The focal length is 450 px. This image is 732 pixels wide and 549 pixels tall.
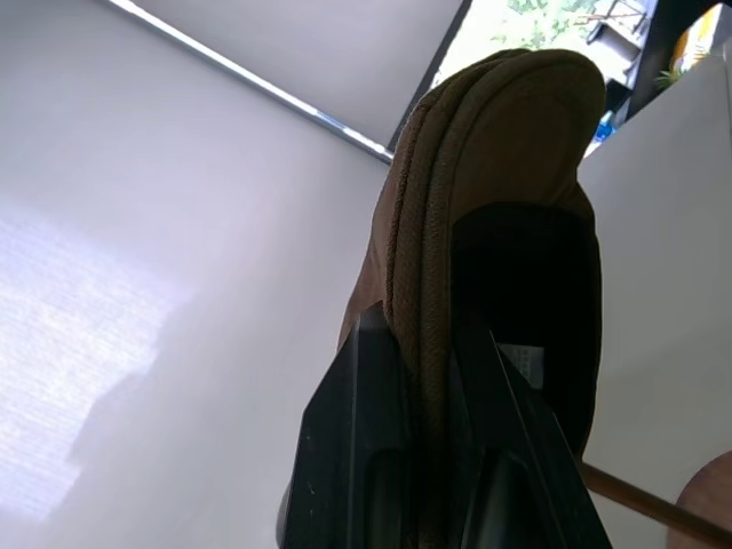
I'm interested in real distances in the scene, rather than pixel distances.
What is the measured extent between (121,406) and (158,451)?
0.087m

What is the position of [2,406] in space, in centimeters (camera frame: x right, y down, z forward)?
(-50.0, 17.9, 61.1)

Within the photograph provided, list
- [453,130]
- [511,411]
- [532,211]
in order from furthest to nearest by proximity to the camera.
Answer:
1. [532,211]
2. [453,130]
3. [511,411]

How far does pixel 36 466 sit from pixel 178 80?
683mm

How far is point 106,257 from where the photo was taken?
0.717 m

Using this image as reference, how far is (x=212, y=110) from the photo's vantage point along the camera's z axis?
85.3 cm

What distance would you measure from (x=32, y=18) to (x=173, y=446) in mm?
782

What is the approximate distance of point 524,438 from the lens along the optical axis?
60 mm

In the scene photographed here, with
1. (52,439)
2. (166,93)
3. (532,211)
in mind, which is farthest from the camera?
(166,93)

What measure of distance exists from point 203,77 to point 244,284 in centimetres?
42.1

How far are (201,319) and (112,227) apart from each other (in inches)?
8.32

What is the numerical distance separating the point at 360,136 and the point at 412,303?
91.4 cm

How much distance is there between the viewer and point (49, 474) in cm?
60.8

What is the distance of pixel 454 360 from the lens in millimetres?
69

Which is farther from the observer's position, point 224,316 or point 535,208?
point 224,316

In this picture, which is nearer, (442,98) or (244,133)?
(442,98)

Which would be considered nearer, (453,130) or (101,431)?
(453,130)

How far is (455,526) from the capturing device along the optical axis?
6.5 centimetres

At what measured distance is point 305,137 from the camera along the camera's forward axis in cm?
90.3

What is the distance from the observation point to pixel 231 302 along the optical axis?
770 mm

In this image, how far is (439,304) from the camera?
7.3 centimetres

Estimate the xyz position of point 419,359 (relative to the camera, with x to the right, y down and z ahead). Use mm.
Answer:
(8, 13, 71)

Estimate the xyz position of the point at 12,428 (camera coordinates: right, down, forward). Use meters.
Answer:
(-0.485, 0.208, 0.607)
